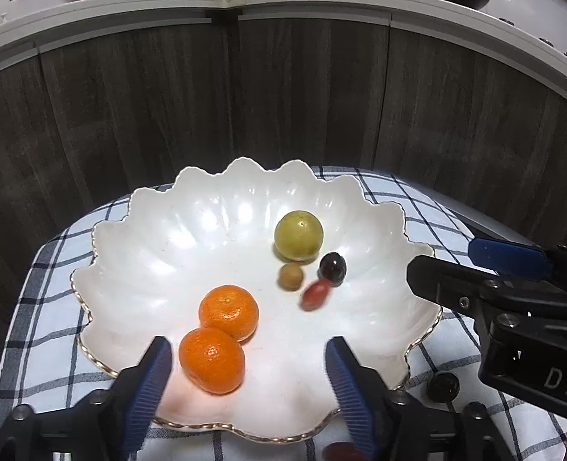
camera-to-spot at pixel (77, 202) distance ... 41.6cm
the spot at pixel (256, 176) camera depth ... 31.5cm
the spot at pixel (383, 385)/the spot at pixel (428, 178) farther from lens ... the spot at pixel (428, 178)
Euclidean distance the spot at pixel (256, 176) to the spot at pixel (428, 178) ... 39.2cm
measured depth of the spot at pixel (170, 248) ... 26.6cm
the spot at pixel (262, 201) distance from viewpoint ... 31.4cm
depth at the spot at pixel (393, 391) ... 7.5cm
